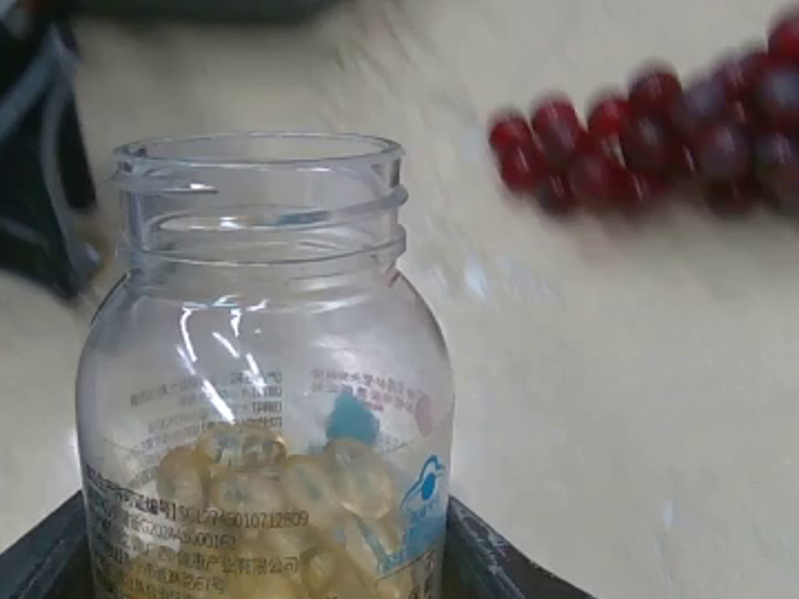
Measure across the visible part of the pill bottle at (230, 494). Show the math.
True size ≈ 4.7 cm
Opposite edges: (85, 494), (444, 494)
Size in the image = 444 − 85 = 359 px
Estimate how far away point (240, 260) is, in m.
0.095
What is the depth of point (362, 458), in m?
0.103
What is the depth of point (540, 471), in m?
0.352
